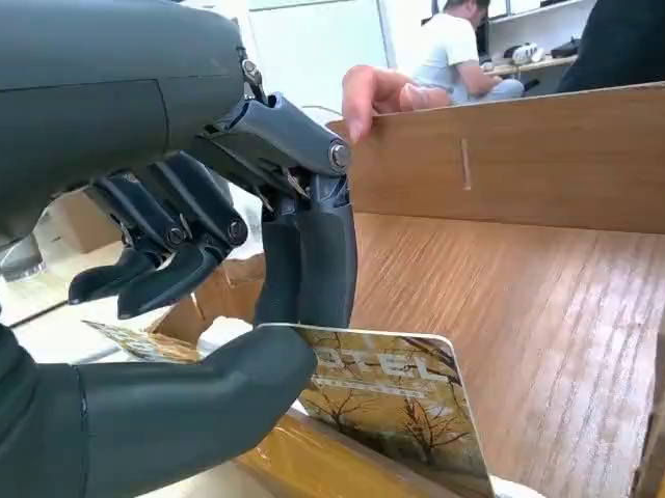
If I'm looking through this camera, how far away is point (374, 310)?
22.4 cm

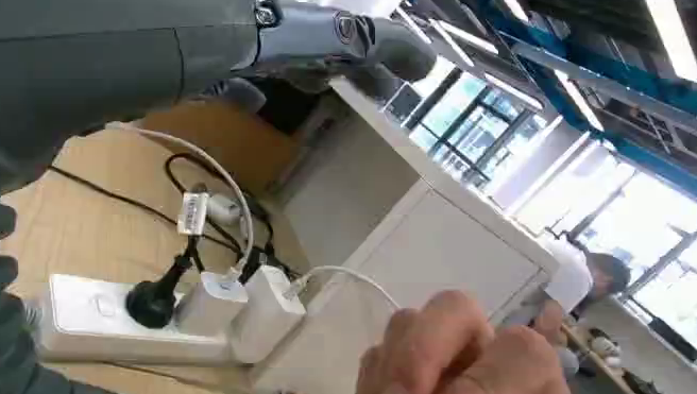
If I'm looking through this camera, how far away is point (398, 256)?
36.5 cm

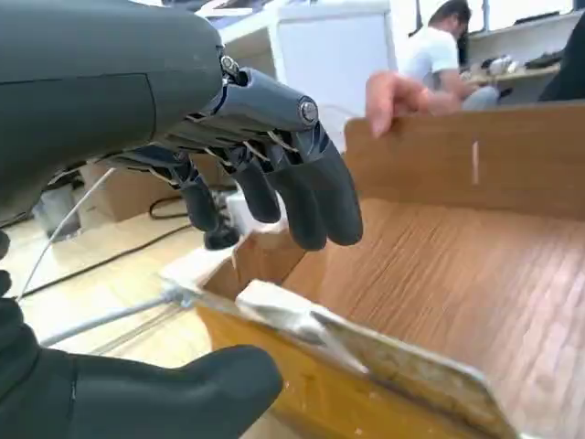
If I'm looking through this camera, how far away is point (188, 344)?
29.6 cm

